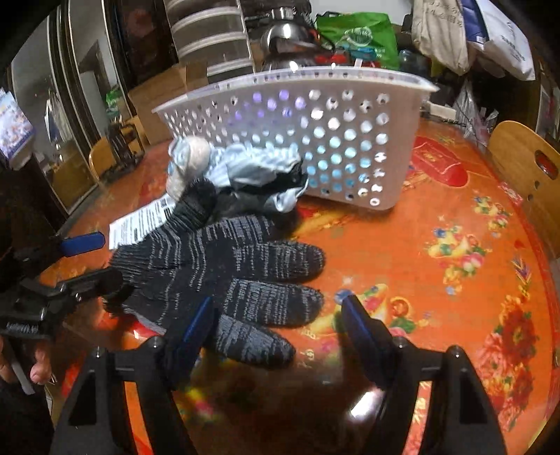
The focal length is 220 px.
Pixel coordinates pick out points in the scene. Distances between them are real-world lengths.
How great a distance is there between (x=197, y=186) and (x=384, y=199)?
0.516ft

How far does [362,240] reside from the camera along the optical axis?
17.3cm

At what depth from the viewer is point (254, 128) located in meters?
0.163

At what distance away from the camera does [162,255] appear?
0.160 m

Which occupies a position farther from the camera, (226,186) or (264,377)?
(226,186)

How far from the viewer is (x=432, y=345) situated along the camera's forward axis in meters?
0.103

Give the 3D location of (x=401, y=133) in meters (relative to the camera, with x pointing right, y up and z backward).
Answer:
(0.085, 0.073, -0.116)

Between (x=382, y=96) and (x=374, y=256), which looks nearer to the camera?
(x=382, y=96)

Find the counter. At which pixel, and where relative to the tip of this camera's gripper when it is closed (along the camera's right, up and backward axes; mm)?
(438, 280), offset (125, 5, -3)

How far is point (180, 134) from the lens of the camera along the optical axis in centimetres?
21.4

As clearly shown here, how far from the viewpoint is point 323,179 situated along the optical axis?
179 millimetres

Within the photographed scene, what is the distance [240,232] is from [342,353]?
116 mm

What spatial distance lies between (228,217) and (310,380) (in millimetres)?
135

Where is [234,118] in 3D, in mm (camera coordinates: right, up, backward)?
(-37, 106, -162)

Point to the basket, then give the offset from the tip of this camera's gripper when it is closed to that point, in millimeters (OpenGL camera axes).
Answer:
(350, 140), offset (52, 109, -8)

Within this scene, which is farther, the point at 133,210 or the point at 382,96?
the point at 133,210

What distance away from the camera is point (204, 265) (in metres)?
0.158

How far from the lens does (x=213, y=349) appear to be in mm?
122

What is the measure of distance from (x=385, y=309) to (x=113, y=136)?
58.7 centimetres
